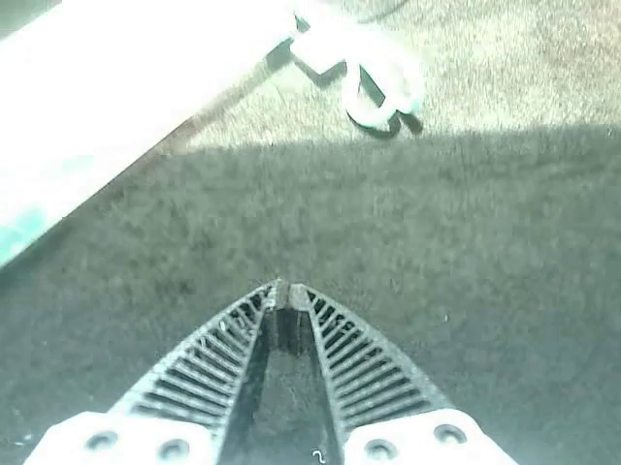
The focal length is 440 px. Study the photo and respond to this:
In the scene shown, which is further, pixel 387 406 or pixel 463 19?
pixel 463 19

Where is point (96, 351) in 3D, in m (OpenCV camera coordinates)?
(-0.092, 0.049, 0.180)

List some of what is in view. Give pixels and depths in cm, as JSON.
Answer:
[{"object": "strap", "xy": [375, 82], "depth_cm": 21.5}, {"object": "pouch", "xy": [117, 97], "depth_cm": 23.6}]

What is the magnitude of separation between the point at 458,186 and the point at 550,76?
0.233 ft

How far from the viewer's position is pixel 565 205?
0.575ft

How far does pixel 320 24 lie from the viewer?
0.777 ft

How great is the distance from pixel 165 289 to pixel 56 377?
0.054 meters

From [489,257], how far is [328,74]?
121 mm

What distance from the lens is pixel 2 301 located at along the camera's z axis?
196mm

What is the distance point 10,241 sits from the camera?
0.203 m

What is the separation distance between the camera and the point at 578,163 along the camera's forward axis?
0.182m

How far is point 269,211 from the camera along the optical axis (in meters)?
0.195

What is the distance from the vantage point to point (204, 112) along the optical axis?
0.224m

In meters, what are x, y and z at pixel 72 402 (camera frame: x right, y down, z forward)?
(-0.098, 0.067, 0.173)

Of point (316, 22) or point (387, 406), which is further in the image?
point (316, 22)

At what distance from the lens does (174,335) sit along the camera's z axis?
7.01 inches

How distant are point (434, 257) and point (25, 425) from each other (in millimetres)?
174

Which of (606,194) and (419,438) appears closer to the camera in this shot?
(419,438)
